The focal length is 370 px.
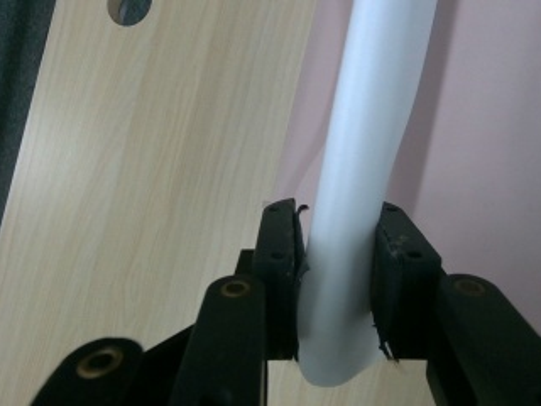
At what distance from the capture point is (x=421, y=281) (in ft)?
0.244

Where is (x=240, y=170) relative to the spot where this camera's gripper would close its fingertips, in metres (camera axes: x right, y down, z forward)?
(-0.046, -0.038, 0.232)

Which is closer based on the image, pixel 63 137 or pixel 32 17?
pixel 63 137

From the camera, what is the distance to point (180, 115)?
0.361m

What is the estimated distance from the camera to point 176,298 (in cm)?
35.5

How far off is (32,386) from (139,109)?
0.300m

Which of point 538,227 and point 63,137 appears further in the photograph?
point 63,137

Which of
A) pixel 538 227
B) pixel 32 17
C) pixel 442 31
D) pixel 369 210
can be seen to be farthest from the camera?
pixel 32 17

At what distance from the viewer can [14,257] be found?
1.314 feet

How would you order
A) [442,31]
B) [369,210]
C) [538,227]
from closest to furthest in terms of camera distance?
1. [369,210]
2. [538,227]
3. [442,31]

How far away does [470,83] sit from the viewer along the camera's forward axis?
291 millimetres

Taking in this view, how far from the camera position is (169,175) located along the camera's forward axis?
14.22 inches

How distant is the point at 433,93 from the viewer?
0.298 m

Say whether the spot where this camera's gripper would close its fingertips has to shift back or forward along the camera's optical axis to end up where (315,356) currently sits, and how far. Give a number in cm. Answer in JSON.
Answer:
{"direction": "back", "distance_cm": 1.7}

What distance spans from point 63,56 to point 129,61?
0.077 meters

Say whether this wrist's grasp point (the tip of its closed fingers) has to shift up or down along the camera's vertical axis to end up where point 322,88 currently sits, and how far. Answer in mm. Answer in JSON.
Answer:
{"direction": "up", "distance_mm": 111}

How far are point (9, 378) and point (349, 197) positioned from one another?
0.458m

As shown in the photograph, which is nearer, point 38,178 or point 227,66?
point 227,66

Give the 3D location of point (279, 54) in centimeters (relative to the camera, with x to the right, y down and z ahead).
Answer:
(0.9, -13.7, 34.0)

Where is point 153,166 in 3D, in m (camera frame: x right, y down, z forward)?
(-0.113, -0.035, 0.366)

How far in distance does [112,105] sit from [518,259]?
1.295 feet

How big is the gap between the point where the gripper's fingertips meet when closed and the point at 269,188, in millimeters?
226

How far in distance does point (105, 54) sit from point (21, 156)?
0.139 metres

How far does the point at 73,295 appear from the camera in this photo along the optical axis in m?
0.382

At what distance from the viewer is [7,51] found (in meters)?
1.260

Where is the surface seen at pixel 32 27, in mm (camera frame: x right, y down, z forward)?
(-759, -563, 1240)

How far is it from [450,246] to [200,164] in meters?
0.233
